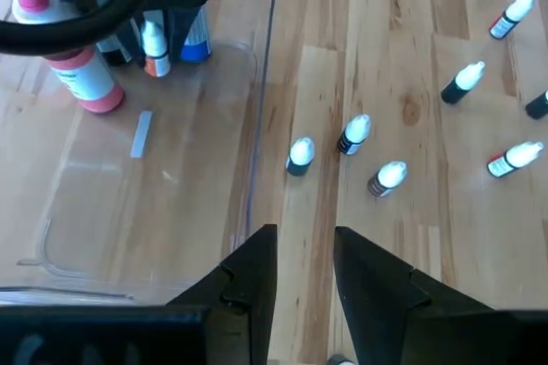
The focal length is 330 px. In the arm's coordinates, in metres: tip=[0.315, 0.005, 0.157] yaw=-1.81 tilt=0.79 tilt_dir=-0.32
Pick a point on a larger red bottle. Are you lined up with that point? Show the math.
Larger red bottle: at (79, 66)
Where the gripper would land if lowered vertically: (279, 296)
Offset right in the picture ≈ -0.147 m
Offset up in the picture ≈ 0.145 m
Picture right, in the arm's axes = (cos(yaw), sin(yaw)) = (cos(-1.81), sin(-1.81)) = (-0.237, -0.972)
Picture up, in the arm's axes = (-sin(yaw), cos(yaw)) = (0.972, -0.237)
Move = offset right * picture right + offset up * picture up = -0.147 * (-0.237, -0.972) + 0.145 * (0.972, -0.237) = (0.176, 0.109) m
Goal = tip + move = (0.315, 0.005) + (0.176, 0.109) = (0.491, 0.114) m
Distance to move = sqrt(0.176^2 + 0.109^2) = 0.207 m
Lined up (within 0.02 m)? 0.207 >= 0.02, so no
